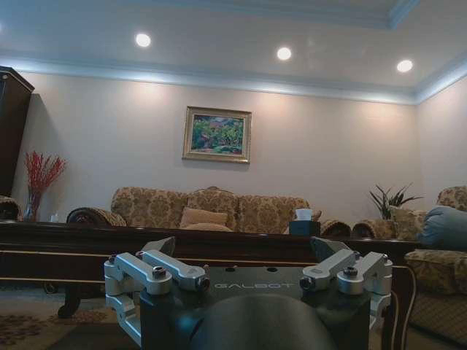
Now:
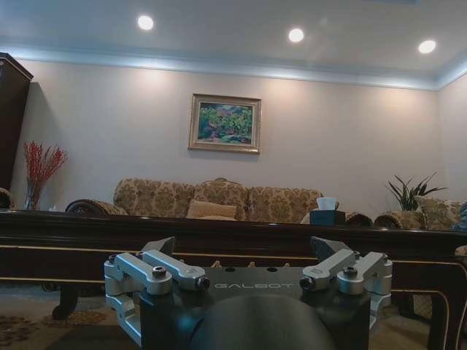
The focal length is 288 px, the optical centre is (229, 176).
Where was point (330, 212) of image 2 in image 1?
[306, 222]
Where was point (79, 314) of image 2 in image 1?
[81, 314]
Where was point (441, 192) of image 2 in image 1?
[416, 201]
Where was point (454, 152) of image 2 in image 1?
[431, 163]
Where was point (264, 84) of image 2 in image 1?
[254, 97]
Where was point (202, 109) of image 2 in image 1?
[196, 120]
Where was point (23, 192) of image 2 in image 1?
[24, 199]
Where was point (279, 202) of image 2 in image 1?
[267, 210]
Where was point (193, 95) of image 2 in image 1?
[187, 108]
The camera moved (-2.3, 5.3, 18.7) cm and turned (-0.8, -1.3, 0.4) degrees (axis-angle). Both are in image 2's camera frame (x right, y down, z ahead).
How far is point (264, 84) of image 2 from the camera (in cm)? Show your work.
Match in image 1: (254, 97)
Lens distortion: small
With the camera's turn undone = (254, 97) rotated by (0.8, 1.3, -0.4) degrees = (260, 92)
Shift in y = 92 - 84 = 8 px, too small to triangulate
Depth ≈ 343.6 cm
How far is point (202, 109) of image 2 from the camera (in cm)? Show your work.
Match in image 1: (196, 120)
Lens distortion: small
With the camera's turn undone = (196, 120) rotated by (0.8, 1.3, -0.4) degrees = (202, 116)
Shift in y = 116 - 109 = 7 px, too small to triangulate
Depth ≈ 330.6 cm
